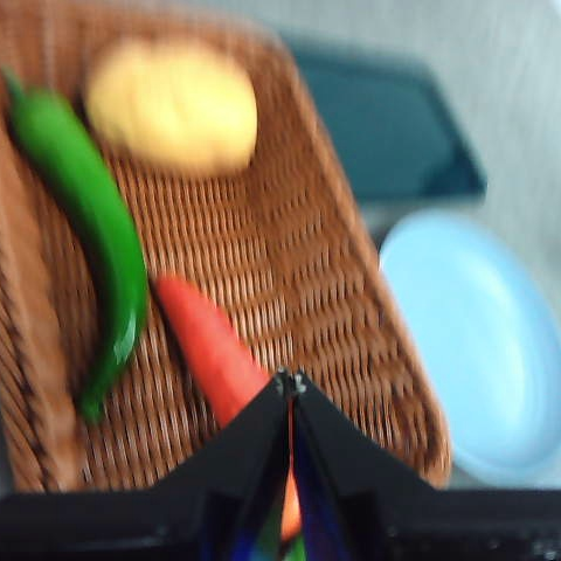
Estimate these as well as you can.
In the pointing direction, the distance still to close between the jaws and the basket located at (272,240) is 19.9 centimeters.
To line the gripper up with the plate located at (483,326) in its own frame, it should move 15.2 centimeters right and 10.9 centimeters down.
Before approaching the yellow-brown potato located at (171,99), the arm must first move 6.0 centimeters left and 6.3 centimeters up.
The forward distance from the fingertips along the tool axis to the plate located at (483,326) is 26.7 centimeters.
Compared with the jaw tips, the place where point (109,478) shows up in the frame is lower.
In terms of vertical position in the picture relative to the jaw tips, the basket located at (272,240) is further up.
